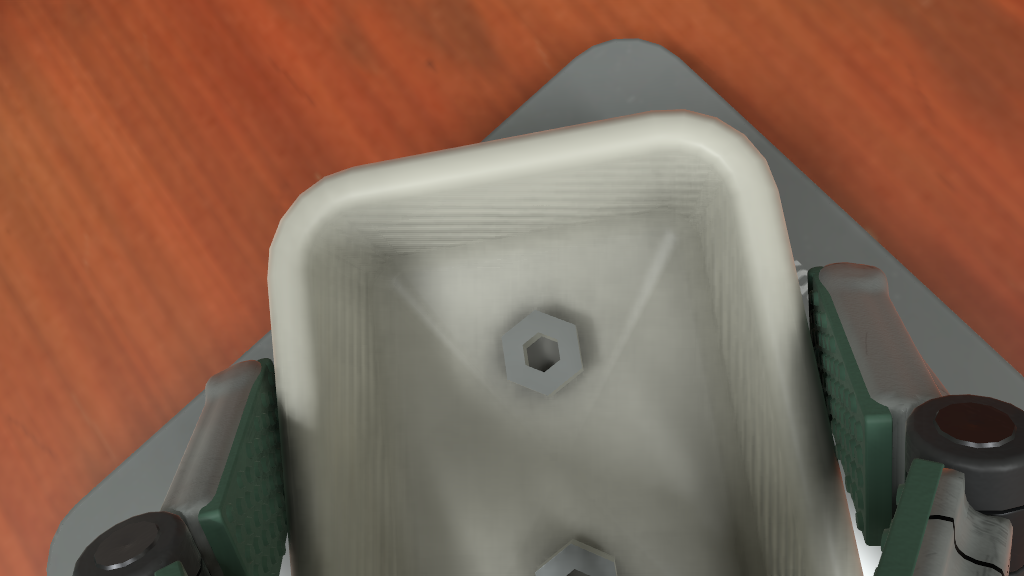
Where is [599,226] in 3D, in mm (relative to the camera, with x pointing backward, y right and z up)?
(-179, 20, 14)

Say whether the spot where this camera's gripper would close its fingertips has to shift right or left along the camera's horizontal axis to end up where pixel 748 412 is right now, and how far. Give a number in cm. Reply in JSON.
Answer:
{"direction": "right", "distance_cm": 4.1}

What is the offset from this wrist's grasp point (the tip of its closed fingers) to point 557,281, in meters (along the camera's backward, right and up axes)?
(-0.024, 0.005, 0.020)

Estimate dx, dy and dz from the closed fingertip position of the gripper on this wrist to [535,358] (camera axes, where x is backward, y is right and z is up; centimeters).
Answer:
(-2.1, 0.0, 0.2)

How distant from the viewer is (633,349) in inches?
6.92

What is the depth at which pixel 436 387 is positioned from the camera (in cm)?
18.0

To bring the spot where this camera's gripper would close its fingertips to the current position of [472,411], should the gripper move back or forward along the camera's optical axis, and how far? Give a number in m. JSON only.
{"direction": "forward", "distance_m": 0.021}

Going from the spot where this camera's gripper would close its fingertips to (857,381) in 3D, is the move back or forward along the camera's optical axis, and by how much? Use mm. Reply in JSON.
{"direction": "back", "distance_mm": 41}

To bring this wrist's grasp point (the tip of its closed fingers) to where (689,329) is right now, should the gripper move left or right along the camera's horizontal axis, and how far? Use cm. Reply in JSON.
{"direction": "right", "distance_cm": 3.4}

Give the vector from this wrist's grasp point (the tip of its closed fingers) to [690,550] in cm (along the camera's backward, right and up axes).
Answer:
(-0.9, 3.2, -3.8)

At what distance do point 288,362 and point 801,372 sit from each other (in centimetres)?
9.4

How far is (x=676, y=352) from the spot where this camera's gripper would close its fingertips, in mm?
36

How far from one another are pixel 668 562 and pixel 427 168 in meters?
0.10

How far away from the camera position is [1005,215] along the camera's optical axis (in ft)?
0.68

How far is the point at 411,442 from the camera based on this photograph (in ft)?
0.59

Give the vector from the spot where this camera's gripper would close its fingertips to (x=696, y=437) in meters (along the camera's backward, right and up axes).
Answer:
(-0.013, 0.035, -0.015)

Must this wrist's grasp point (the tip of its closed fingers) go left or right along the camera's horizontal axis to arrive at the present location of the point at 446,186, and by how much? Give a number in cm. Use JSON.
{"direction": "left", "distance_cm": 1.8}

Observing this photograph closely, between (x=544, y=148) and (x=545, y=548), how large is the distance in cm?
8.6

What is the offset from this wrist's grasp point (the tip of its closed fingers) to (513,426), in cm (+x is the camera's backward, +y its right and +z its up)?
(-1.9, -0.5, -1.3)

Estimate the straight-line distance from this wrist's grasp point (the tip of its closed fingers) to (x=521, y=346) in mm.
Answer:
16
